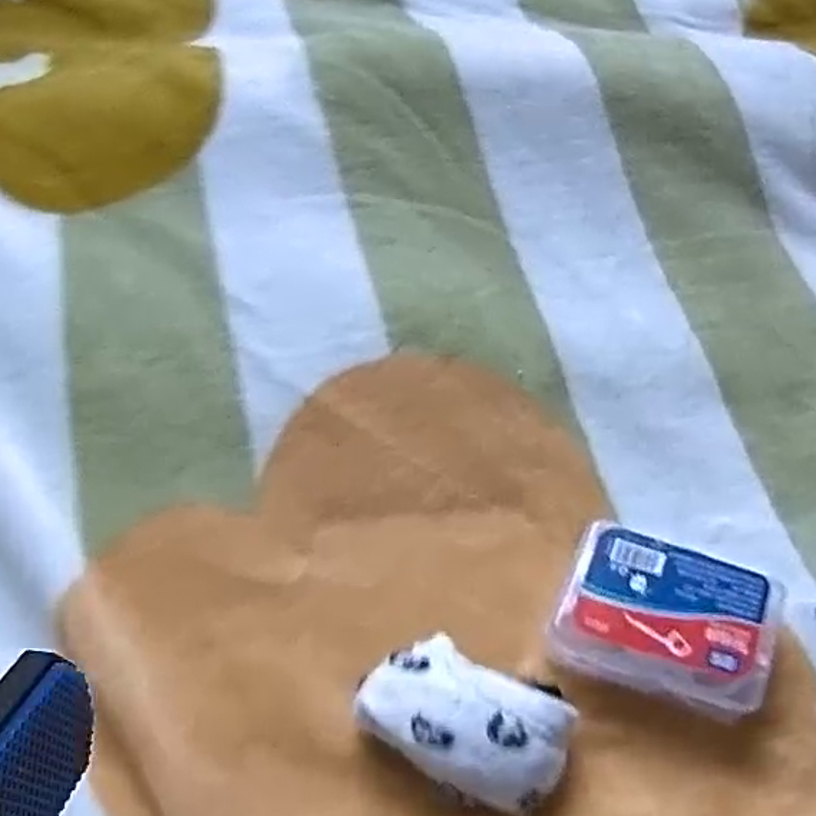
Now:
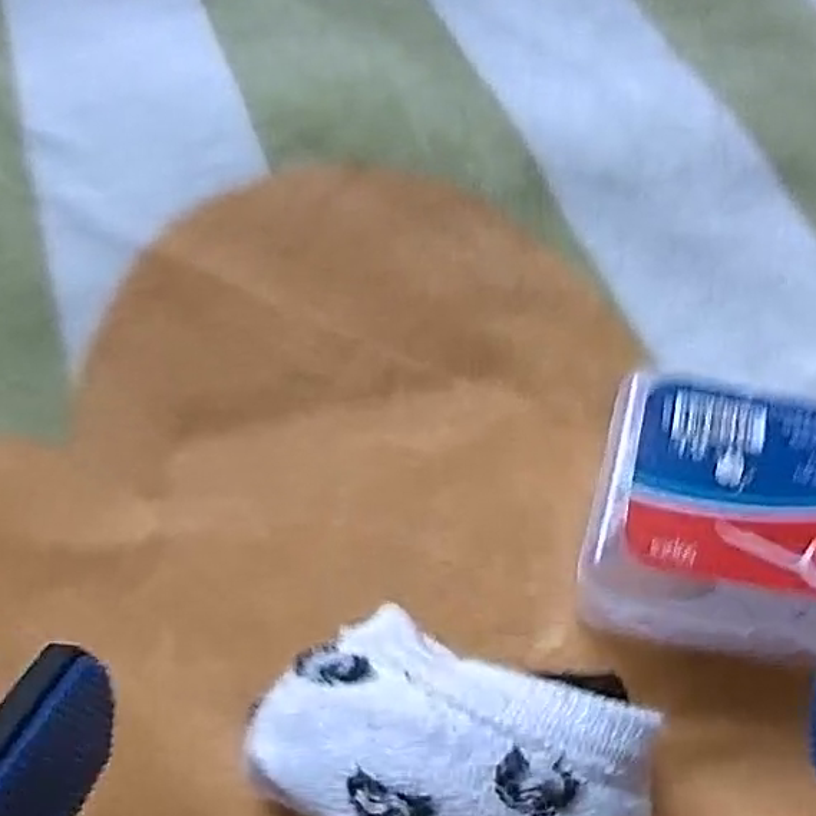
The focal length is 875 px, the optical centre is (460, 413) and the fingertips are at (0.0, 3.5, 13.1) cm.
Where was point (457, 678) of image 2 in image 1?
[473, 675]
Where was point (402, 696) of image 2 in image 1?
[444, 679]
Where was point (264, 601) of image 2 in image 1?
[367, 622]
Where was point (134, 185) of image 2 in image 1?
[300, 350]
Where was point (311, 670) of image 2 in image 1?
[398, 661]
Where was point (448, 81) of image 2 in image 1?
[512, 298]
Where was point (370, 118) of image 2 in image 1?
[459, 322]
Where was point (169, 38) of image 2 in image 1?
[325, 234]
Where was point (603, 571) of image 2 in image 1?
[559, 630]
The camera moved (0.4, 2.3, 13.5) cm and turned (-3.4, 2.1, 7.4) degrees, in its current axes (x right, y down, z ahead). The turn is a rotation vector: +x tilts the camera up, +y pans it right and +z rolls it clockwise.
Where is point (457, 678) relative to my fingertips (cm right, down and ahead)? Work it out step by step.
Match in image 1: (473, 675)
Lens distortion: too large to triangulate
Estimated depth ≈ 13.8 cm
Right of the camera = (x - centre x) · depth / focal length = (457 - 460) · 13.8 / 875 = 0.0 cm
Down from the camera = (y - centre y) · depth / focal length = (678 - 413) · 13.8 / 875 = 4.2 cm
Offset = (right, down, depth) - fingertips = (0.0, 4.2, 13.8) - (0.0, 3.5, 13.1) = (0.0, 0.7, 0.7) cm
Would closing now pinch that exact spot? maybe
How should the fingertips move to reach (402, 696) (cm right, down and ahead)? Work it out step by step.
Match in image 1: (444, 679)
Lens distortion: too large to triangulate
Estimated depth ≈ 13.5 cm
Right of the camera = (x - centre x) · depth / focal length = (402 - 460) · 13.5 / 875 = -0.9 cm
Down from the camera = (y - centre y) · depth / focal length = (696 - 413) · 13.5 / 875 = 4.4 cm
Offset = (right, down, depth) - fingertips = (-0.9, 4.4, 13.5) - (0.0, 3.5, 13.1) = (-0.9, 0.9, 0.4) cm
Would closing now pinch that exact spot? maybe
